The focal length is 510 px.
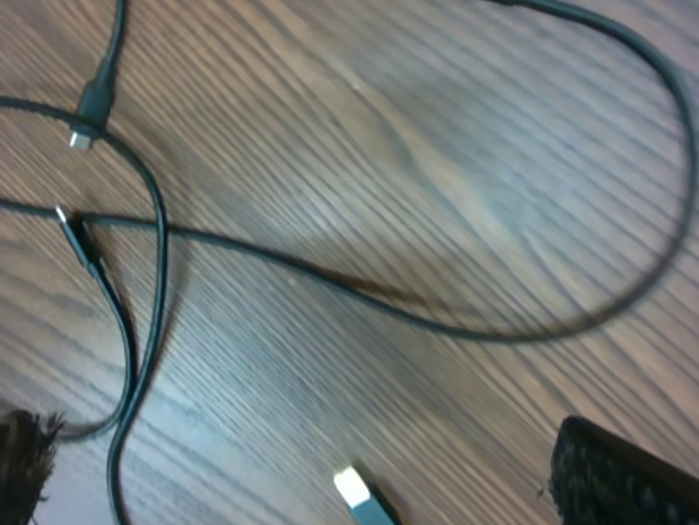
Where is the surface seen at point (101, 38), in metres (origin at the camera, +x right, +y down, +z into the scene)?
(-0.111, -0.101, 0.218)

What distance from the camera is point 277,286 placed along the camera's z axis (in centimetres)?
23.0

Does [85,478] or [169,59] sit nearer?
[169,59]

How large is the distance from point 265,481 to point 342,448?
43mm

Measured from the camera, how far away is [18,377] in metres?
0.250

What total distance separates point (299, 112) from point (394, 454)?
0.159 meters

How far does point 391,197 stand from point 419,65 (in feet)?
0.179

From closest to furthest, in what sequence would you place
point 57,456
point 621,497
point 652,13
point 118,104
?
point 621,497 → point 652,13 → point 118,104 → point 57,456

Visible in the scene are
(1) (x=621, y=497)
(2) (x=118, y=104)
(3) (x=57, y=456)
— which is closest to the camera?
(1) (x=621, y=497)

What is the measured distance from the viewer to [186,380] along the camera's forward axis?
0.793 feet

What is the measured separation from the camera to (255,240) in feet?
0.745

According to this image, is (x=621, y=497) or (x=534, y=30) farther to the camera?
(x=534, y=30)

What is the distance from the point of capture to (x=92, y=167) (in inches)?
9.00

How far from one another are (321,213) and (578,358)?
12.4 centimetres

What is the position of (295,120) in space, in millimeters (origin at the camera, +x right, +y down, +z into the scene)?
(-24, -61, 217)

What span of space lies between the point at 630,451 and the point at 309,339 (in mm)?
163

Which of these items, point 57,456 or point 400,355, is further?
point 57,456

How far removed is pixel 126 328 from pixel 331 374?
100mm

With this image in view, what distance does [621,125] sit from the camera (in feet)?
0.677

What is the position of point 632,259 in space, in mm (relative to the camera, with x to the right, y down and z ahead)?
(113, -1, 214)

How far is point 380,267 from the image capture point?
0.224 metres

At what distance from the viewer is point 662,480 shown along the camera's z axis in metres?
0.074

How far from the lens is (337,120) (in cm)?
21.5
